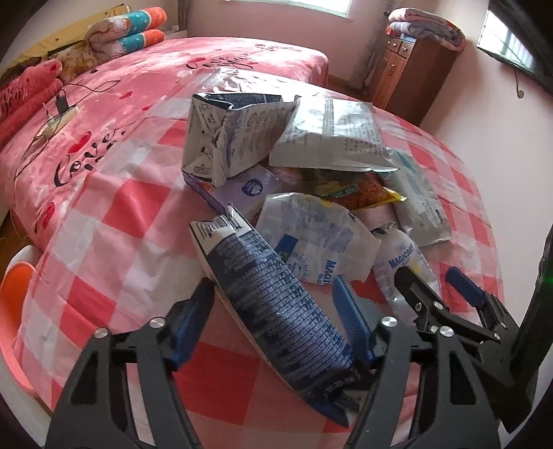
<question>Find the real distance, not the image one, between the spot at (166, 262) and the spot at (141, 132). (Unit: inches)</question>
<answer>approx 7.2 in</answer>
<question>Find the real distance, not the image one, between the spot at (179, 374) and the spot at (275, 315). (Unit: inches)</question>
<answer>approx 3.5 in</answer>
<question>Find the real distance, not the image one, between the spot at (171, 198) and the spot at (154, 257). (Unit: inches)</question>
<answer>approx 2.2 in</answer>
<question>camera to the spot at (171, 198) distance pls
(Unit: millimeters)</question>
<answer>I'd say 169 mm.</answer>
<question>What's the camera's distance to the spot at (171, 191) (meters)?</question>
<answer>Looks like 0.172 m.</answer>
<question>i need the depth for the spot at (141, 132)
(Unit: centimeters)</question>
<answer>Maybe 21.0 cm.</answer>
